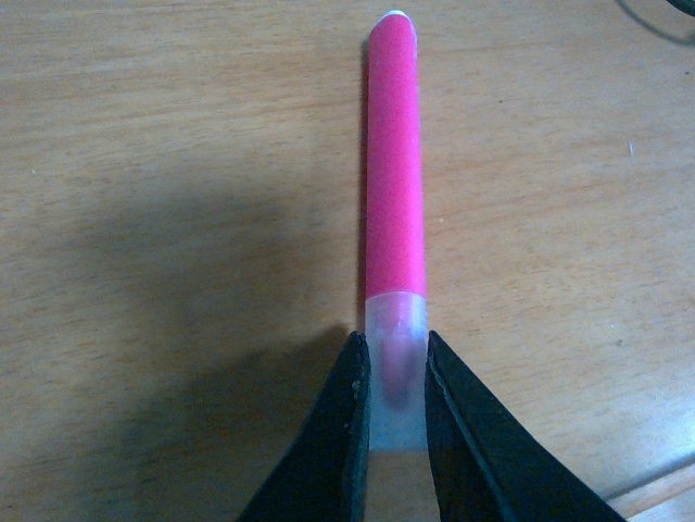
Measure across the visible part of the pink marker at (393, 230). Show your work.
Physical size ≈ 1.5 cm
Edge pixels: (367, 231), (422, 229)
Apparent size = √((422 − 367)² + (231 − 229)²) = 55 px
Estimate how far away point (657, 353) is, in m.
0.13
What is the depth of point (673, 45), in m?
0.19
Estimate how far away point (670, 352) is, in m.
0.13
